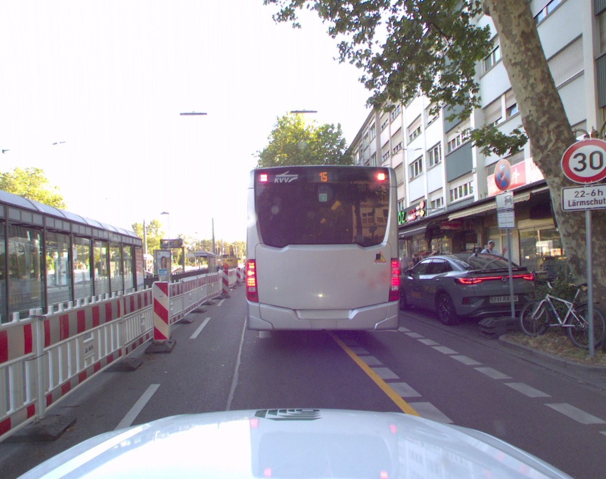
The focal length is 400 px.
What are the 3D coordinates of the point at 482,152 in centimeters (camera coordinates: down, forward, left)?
(-154, 749, -324)

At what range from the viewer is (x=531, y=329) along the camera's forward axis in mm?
7258

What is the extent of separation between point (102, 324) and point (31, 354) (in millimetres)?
1660

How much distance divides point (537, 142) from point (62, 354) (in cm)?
711

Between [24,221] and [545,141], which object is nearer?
[545,141]

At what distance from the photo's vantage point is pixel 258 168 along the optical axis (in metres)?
6.53

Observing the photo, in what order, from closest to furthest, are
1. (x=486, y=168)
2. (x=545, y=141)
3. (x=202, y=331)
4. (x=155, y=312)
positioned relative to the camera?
(x=545, y=141) → (x=155, y=312) → (x=202, y=331) → (x=486, y=168)

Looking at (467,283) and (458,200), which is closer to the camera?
(467,283)

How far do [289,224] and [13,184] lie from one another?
6479 centimetres

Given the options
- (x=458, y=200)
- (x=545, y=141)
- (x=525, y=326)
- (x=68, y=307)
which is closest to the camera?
(x=68, y=307)

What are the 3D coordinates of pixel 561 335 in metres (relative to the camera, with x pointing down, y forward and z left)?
(1.54, 6.56, -4.14)

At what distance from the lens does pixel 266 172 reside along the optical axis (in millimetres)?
6434

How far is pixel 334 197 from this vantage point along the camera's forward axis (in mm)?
6464

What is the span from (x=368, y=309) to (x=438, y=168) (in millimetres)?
21045

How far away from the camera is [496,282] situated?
8.46 metres

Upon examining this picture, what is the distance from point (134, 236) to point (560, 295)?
14169mm

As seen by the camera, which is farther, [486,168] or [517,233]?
[486,168]

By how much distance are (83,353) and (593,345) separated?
264 inches

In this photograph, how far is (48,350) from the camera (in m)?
3.57

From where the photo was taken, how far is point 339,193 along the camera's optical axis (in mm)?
6404

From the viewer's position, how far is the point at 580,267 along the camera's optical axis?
6.13 m

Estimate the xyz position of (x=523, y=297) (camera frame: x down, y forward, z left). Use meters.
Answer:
(1.21, 8.48, -4.56)

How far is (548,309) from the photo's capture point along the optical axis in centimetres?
677
